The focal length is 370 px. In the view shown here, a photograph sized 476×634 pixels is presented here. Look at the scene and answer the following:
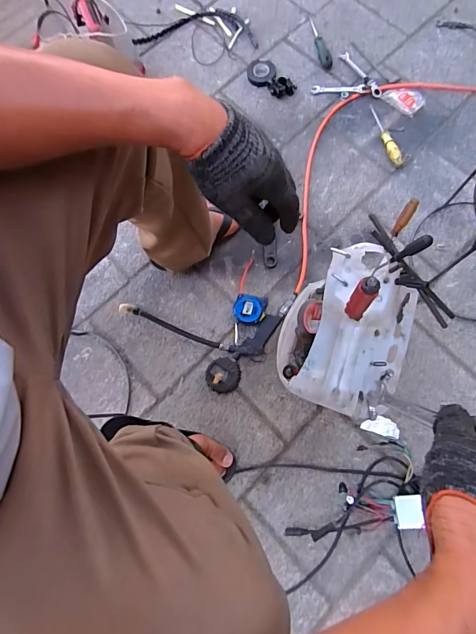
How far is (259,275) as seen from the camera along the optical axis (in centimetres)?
85.4

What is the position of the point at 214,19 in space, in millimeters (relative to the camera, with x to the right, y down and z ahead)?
(-59, -839, 983)

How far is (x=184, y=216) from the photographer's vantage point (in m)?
0.675

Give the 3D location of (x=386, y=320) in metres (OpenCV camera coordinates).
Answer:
(0.212, 0.002, 0.505)

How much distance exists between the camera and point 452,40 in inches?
34.98

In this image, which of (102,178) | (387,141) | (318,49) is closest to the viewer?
(102,178)

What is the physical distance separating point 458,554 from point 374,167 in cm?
83.7

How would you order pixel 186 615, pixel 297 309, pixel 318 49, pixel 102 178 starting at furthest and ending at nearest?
pixel 318 49 → pixel 297 309 → pixel 102 178 → pixel 186 615

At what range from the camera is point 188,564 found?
312 millimetres

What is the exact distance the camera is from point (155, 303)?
2.886 feet

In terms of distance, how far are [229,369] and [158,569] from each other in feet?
1.614

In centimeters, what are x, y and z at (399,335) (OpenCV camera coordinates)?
(24.0, 2.4, 52.6)

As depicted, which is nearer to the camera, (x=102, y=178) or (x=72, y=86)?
(x=72, y=86)

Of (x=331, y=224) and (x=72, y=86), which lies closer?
(x=72, y=86)

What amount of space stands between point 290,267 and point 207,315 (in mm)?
215

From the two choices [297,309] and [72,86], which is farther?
[297,309]

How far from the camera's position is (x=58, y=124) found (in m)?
0.314

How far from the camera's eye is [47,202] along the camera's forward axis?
0.395 meters

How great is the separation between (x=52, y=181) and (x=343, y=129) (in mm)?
762

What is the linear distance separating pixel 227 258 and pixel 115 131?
55.9 centimetres

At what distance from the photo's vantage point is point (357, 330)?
460 mm

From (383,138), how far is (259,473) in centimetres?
81.9

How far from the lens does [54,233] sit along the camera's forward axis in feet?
1.345
